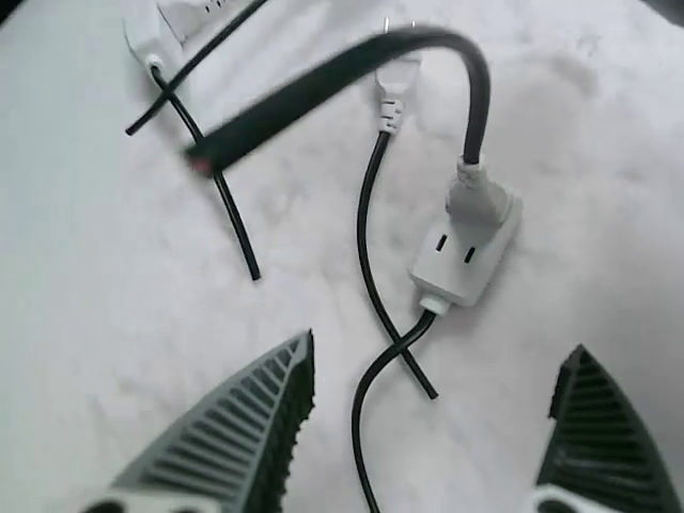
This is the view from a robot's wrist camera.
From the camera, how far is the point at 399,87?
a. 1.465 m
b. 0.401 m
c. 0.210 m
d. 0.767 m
c
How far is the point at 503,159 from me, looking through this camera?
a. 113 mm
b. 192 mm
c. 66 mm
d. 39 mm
b
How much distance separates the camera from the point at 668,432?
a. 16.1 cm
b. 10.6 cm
a
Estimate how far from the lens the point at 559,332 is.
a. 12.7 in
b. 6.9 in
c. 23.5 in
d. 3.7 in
b
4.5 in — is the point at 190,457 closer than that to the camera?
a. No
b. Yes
b
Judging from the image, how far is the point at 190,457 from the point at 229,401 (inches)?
0.6 in
